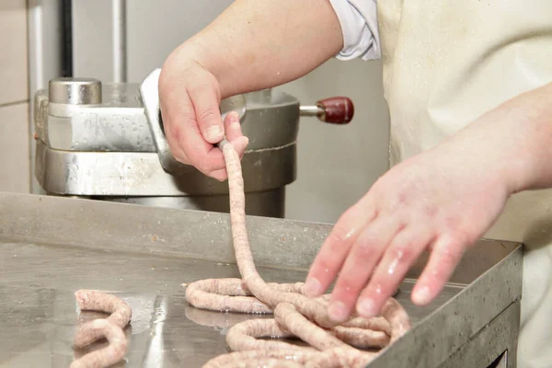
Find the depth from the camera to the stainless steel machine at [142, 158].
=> About 1.40 metres.
